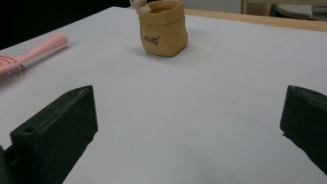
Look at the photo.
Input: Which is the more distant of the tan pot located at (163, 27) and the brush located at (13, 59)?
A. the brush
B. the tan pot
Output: A
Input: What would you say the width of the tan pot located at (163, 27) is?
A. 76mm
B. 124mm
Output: A
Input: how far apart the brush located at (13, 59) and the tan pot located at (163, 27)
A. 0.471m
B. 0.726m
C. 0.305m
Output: C
